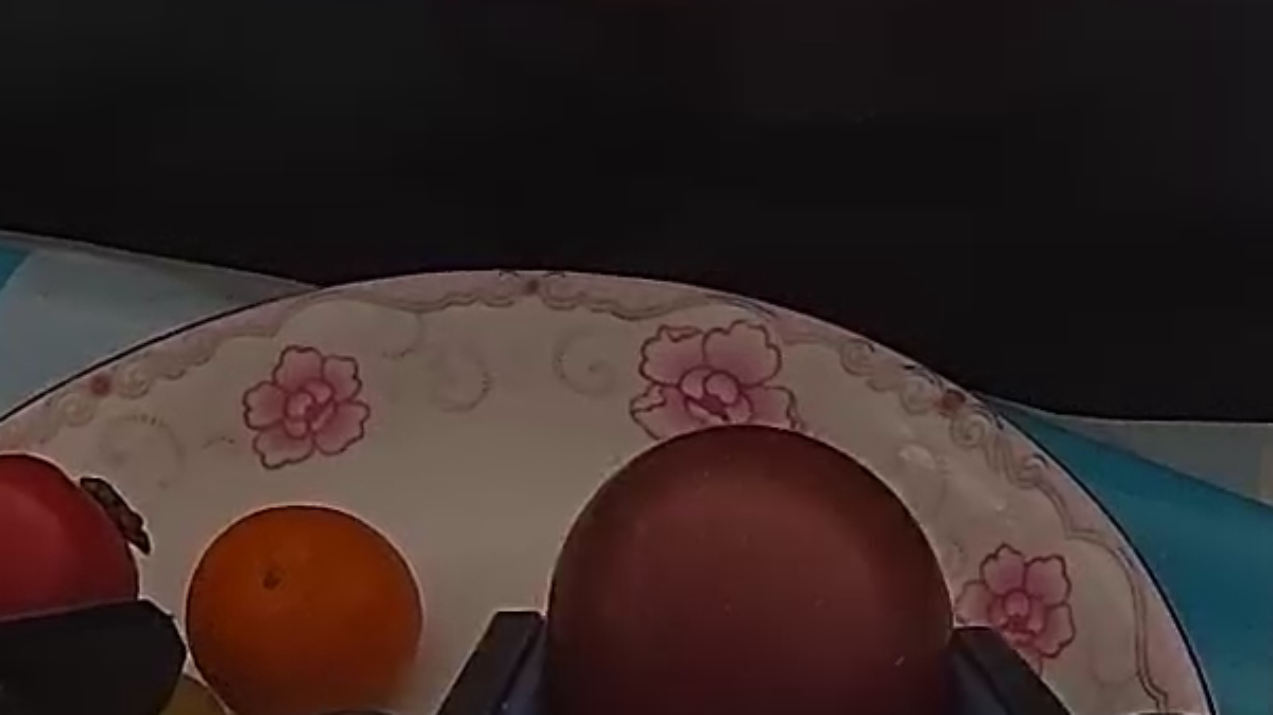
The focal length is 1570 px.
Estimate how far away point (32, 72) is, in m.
0.263
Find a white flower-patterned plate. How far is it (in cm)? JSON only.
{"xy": [459, 415], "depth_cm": 23.1}
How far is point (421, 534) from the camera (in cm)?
22.3
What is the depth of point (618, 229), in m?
0.251
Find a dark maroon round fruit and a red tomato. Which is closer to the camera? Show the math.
Dark maroon round fruit: at (741, 597), depth: about 12.5 cm
Red tomato: at (13, 540), depth: about 16.4 cm
Comparison: 12.5 < 16.4
Answer: dark maroon round fruit
